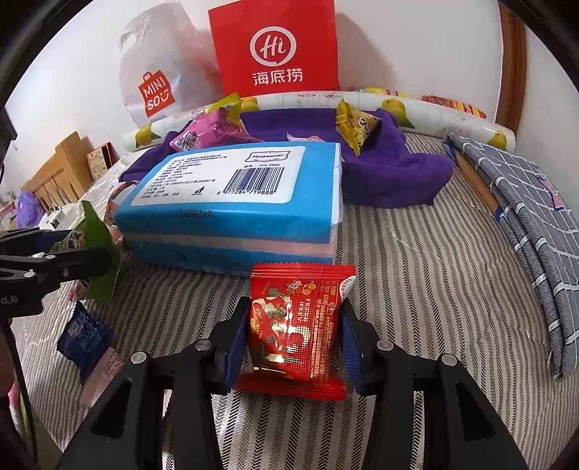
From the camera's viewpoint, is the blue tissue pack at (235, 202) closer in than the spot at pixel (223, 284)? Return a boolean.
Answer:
true
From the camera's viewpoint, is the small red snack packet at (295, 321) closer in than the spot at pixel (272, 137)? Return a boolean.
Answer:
true
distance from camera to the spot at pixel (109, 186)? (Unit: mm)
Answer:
298 mm
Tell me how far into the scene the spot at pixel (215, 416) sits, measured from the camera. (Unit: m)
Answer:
0.086 m
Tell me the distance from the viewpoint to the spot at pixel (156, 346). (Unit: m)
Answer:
0.113 m
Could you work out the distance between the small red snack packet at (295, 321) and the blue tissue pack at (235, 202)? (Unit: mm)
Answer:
63 mm
